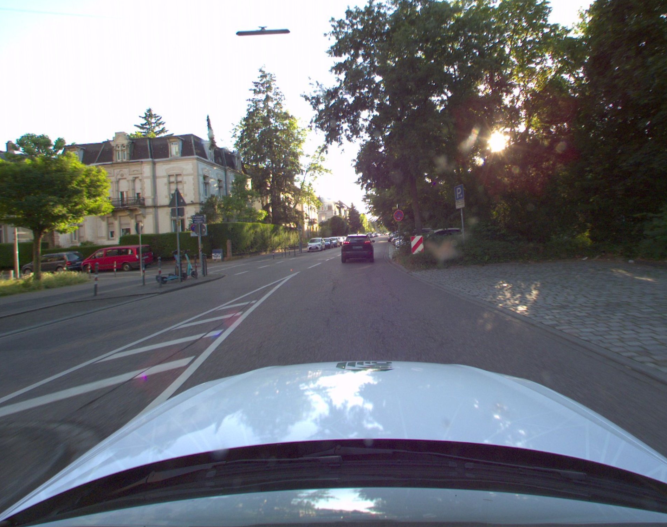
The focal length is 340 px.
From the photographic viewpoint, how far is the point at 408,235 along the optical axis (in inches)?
639

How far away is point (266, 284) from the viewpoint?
11.5m

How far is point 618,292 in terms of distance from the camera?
6.84 m

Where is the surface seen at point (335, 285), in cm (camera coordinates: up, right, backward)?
(-64, 10, -1060)

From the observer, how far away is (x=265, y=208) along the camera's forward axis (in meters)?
47.3

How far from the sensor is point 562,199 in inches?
510

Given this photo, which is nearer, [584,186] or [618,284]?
[618,284]

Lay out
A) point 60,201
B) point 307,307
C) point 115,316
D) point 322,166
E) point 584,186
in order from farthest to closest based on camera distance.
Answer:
point 322,166 → point 60,201 → point 584,186 → point 115,316 → point 307,307

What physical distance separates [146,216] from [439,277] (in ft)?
113

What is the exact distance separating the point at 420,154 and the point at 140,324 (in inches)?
432

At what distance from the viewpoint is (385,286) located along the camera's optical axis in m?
10.2

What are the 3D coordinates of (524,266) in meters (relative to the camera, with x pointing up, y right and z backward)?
(-0.11, 7.08, -12.11)

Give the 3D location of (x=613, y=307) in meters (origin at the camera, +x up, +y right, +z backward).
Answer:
(-0.77, 4.94, -5.74)

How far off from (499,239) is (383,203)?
4291cm

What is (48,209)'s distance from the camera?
14354 mm

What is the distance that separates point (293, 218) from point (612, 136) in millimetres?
37361

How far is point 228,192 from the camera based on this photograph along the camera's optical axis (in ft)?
138

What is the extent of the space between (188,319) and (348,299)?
11.1 feet

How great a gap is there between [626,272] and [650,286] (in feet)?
8.40

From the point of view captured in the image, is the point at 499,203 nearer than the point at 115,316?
No

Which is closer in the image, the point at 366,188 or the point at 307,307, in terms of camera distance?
the point at 307,307

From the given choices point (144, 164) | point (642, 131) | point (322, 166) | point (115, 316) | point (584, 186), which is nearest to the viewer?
point (115, 316)

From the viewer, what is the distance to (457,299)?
7.75m
